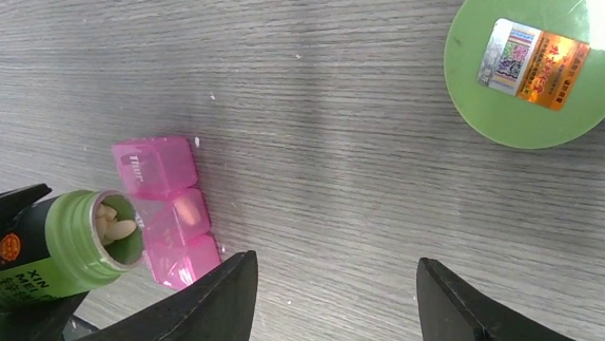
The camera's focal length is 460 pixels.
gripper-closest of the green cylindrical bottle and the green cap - The green cap
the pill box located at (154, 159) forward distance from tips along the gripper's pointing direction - 80 mm
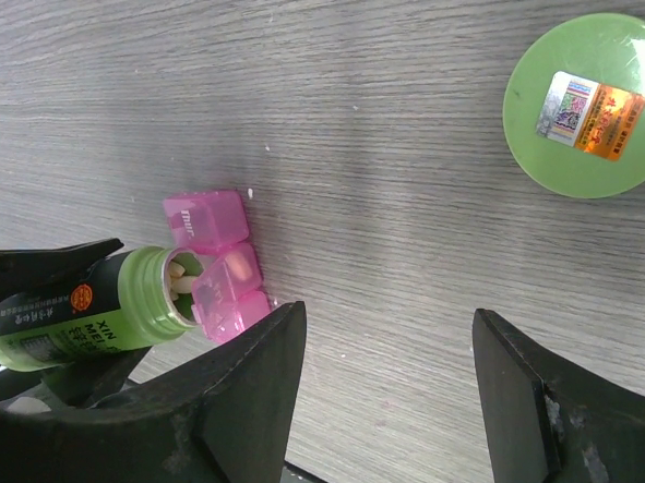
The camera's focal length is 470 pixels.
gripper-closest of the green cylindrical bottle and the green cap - The green cap
